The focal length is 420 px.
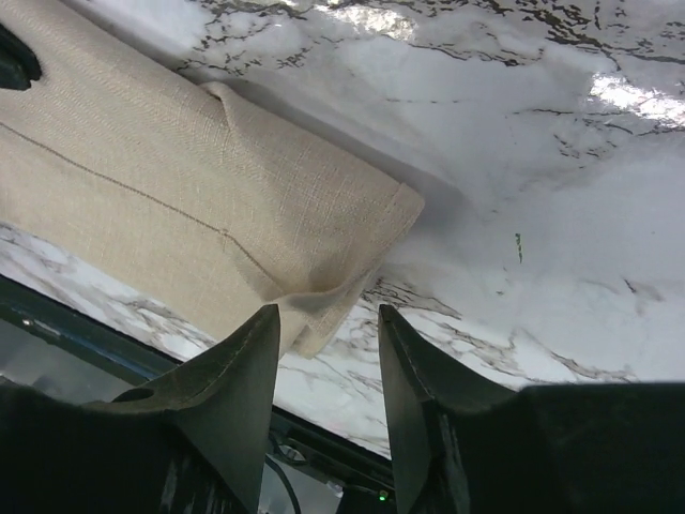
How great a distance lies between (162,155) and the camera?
0.170 metres

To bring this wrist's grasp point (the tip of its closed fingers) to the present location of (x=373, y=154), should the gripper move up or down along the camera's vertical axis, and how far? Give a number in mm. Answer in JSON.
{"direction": "up", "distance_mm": 55}

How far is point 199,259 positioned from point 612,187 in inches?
7.08

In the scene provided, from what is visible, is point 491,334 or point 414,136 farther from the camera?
point 491,334

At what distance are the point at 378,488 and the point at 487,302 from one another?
0.268m

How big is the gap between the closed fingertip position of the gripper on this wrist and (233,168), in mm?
63

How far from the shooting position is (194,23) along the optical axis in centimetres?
13.2

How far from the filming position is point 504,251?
14.8cm

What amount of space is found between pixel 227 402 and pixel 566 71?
109 mm

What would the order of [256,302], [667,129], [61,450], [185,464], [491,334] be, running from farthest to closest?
1. [256,302]
2. [491,334]
3. [667,129]
4. [185,464]
5. [61,450]

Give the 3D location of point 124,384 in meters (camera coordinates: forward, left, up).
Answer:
(0.506, 0.268, -0.153)

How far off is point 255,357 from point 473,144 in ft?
0.284

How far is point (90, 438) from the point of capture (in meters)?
0.043

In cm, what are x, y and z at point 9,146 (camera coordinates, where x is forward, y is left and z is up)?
(20.9, 16.9, 5.7)

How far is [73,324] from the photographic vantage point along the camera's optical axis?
1.402 feet

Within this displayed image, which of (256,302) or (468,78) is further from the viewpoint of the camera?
(256,302)

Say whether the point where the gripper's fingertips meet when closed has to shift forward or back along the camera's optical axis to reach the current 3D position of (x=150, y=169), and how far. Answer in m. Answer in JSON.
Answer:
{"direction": "forward", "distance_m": 0.032}

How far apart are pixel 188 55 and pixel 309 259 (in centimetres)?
8.2

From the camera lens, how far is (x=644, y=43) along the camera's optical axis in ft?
0.304

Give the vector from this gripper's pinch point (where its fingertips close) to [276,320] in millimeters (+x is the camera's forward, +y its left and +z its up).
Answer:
(-13, 16, 0)

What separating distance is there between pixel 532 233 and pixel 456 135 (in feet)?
0.140

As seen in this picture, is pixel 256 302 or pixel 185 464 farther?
pixel 256 302

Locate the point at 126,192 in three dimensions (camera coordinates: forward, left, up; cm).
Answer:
(19.9, 10.4, 3.2)

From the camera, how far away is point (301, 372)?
0.286 metres

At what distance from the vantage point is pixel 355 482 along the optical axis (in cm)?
37.4

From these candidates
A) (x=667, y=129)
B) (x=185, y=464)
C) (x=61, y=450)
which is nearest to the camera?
(x=61, y=450)

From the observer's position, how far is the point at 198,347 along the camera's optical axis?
0.329m
